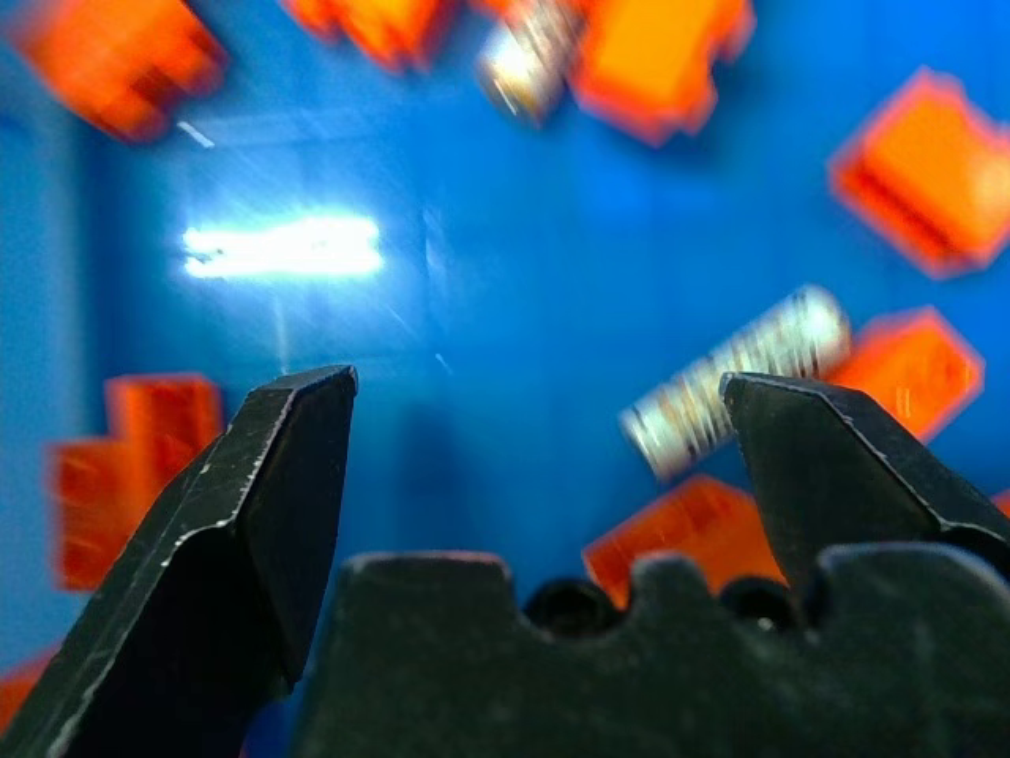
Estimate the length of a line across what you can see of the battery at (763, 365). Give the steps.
True size ≈ 4.8 cm
Endpoints: (641, 450), (842, 311)
Size in pixels = √((842 − 641)² + (450 − 311)²) = 244 px
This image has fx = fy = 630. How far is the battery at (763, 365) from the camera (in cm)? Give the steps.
Depth = focal length × true size ÷ size in pixels = 630 × 4.8 ÷ 244 = 12.4 cm
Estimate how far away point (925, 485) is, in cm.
6.5
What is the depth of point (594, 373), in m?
0.121
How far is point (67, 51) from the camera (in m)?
0.116
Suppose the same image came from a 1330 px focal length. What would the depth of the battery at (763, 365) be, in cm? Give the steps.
Depth = focal length × true size ÷ size in pixels = 1330 × 4.8 ÷ 244 = 26.2 cm
